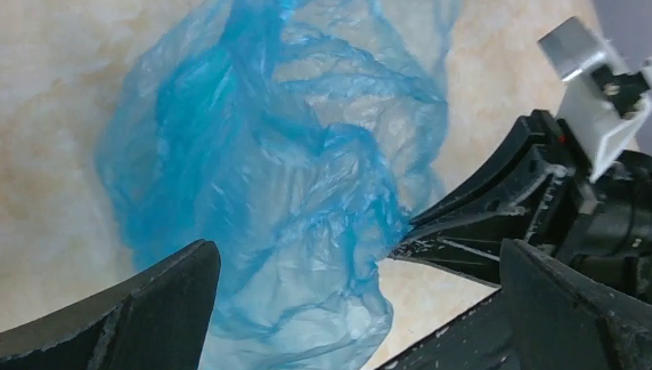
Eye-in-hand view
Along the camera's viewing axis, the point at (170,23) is 35.9cm out.
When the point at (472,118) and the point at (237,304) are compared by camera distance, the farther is the point at (472,118).
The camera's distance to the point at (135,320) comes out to 9.7cm.
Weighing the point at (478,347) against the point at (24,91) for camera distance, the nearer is the point at (24,91).
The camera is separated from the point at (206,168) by 29.2cm.
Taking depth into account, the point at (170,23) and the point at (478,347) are 38.4cm apart.
